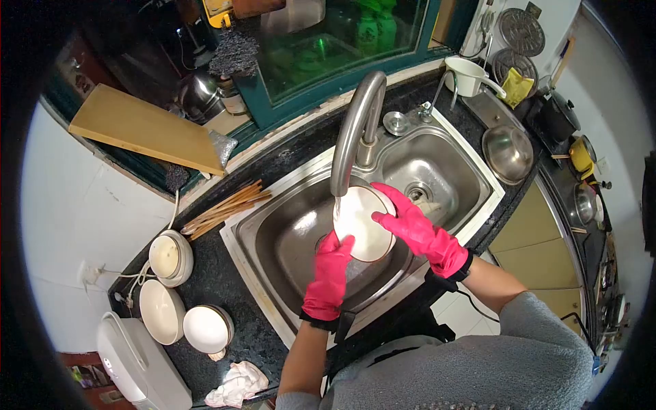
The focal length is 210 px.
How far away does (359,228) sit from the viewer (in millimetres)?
466

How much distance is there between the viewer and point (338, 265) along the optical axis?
1.305 feet

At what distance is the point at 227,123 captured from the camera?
49.4 cm

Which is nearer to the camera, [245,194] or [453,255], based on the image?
[453,255]

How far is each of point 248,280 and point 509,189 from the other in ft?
2.708

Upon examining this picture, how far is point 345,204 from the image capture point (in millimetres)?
458

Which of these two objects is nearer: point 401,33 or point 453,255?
point 453,255

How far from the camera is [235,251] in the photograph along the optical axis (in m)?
0.471

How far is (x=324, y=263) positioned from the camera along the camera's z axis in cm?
39.2

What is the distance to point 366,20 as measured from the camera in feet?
1.341

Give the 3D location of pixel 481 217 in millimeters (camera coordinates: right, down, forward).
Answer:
(400, 42, 510)

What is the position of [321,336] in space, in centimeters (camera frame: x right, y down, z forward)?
(-3.8, 23.9, 32.3)

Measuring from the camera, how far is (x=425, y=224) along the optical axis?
13.08 inches

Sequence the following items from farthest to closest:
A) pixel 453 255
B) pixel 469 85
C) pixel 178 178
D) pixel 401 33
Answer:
pixel 401 33, pixel 469 85, pixel 178 178, pixel 453 255

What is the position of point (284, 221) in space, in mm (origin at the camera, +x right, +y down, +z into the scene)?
(-188, 57, 660)

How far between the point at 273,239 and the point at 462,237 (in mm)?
556

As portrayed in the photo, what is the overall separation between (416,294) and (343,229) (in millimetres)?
241

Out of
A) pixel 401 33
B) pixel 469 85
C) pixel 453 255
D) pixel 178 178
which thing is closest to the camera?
pixel 453 255

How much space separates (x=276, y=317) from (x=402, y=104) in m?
0.719

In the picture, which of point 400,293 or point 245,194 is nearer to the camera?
point 400,293

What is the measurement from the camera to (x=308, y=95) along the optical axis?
1.549ft

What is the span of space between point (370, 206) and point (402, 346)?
0.358m

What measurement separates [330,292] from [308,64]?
24.09 inches
